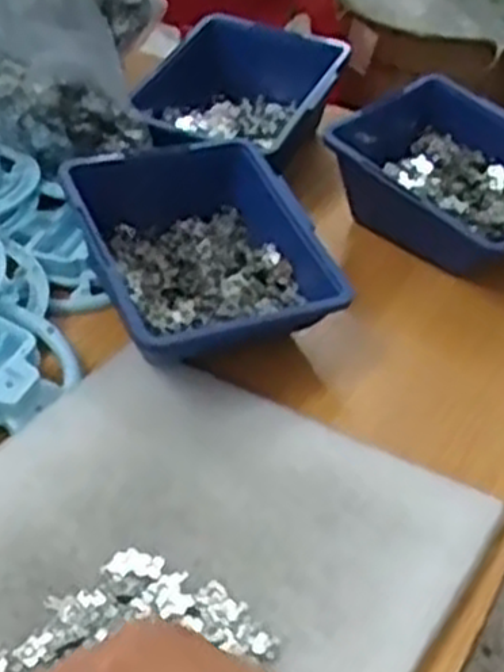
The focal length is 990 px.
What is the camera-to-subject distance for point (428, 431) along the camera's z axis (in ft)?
1.781

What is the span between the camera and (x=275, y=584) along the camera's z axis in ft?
1.409

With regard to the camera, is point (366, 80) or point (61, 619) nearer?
point (61, 619)

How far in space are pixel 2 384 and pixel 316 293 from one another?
6.62 inches

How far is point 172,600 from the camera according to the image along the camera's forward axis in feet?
1.380

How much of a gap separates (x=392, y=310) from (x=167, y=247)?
0.135 metres

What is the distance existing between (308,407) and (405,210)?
13.5cm

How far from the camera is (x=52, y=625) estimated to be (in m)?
0.415

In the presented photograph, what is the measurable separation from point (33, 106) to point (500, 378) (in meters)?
0.320

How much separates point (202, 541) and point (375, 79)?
53.08 inches

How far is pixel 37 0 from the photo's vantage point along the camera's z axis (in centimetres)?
64.1

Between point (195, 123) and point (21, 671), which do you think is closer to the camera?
point (21, 671)

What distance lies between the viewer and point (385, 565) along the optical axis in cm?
43.4

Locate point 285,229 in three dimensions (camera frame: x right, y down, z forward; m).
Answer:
(0.019, -0.060, 0.555)

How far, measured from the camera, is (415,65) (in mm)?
1644

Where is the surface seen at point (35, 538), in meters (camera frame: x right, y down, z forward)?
(-0.093, 0.087, 0.443)

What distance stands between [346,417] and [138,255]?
5.69 inches

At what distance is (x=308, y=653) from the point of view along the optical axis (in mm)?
407

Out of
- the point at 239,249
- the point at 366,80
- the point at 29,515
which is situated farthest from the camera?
the point at 366,80

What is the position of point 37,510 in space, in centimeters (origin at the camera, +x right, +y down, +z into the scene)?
(-9.5, 7.6, 45.3)

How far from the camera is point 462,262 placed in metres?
0.582

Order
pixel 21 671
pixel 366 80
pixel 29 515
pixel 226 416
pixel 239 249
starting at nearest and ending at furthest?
pixel 21 671 → pixel 29 515 → pixel 226 416 → pixel 239 249 → pixel 366 80

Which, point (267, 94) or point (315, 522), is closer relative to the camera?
point (315, 522)
